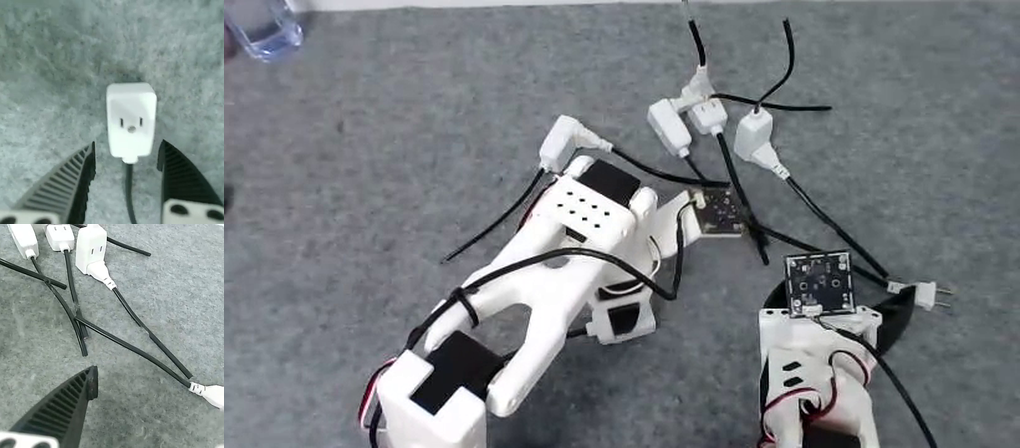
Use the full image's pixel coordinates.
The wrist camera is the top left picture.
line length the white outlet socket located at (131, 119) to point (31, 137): 3.2 in
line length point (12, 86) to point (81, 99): 1.9 in
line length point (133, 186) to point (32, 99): 4.4 in
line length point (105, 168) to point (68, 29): 4.4 in
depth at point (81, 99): 6.0 in
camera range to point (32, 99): 6.0 in
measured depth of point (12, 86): 5.9 in
